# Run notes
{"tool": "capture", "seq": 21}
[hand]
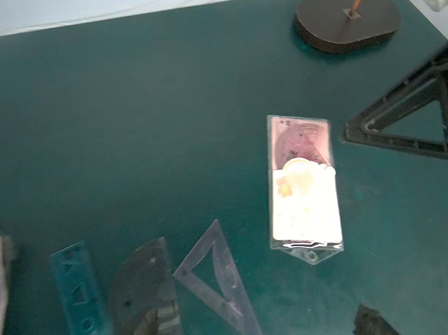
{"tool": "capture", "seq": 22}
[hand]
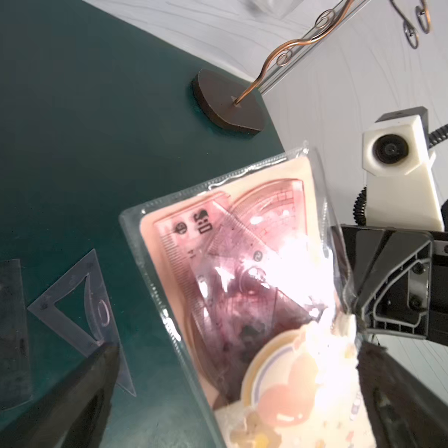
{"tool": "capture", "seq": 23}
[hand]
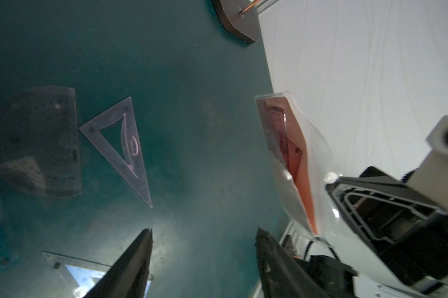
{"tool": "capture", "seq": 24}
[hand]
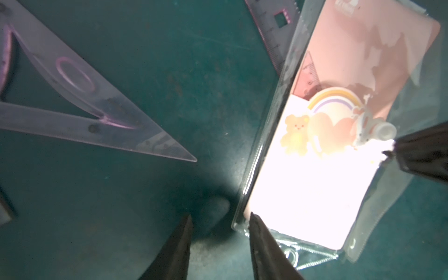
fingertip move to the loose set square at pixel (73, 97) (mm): left by 78, up by 68, forward by 19
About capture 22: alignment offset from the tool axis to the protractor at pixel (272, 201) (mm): right by 14, up by 45
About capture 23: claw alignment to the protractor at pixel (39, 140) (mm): left by 140, up by 28
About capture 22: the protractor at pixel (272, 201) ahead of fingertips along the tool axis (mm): 37
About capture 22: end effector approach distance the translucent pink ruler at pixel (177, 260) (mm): 19
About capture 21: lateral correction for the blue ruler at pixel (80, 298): left
